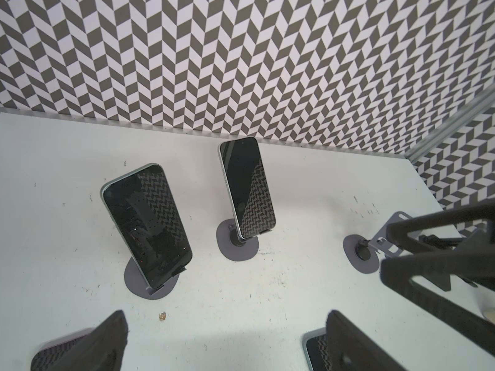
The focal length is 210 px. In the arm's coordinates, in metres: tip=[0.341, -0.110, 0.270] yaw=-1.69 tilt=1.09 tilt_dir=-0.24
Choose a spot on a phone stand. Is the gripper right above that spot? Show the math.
Phone stand: at (237, 249)
Where the gripper would land: (180, 348)
Error right in the picture ≈ 0.092 m
Error up in the picture ≈ 0.147 m
Picture right, in the arm's axes = (cos(yaw), sin(yaw)) = (cos(-1.69), sin(-1.69)) = (-0.119, -0.993)
Picture up, in the arm's axes = (-sin(yaw), cos(yaw)) = (0.993, -0.119)
Move = error right × picture right + error up × picture up = 0.092 × (-0.119, -0.993) + 0.147 × (0.993, -0.119) = (0.135, -0.109) m
Target = tip + move = (0.341, -0.110) + (0.135, -0.109) = (0.476, -0.219) m
Distance to move = √(0.135² + (-0.109)²) = 0.174 m
Lined up (within 0.02 m)? 0.174 ≥ 0.02, so no
